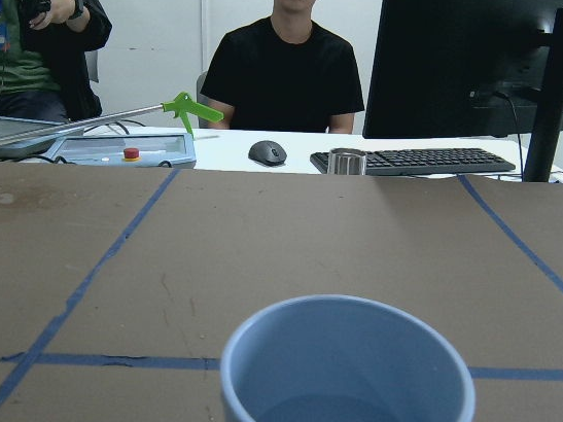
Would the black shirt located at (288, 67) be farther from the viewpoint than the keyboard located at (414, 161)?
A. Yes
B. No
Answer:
A
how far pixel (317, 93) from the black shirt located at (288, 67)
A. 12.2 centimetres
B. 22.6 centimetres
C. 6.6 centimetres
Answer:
A
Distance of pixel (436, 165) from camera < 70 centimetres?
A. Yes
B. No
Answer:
B
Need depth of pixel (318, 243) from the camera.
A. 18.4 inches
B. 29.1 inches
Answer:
A
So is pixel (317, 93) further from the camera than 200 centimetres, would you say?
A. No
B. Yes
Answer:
A
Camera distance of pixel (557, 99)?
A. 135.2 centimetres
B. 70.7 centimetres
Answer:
B
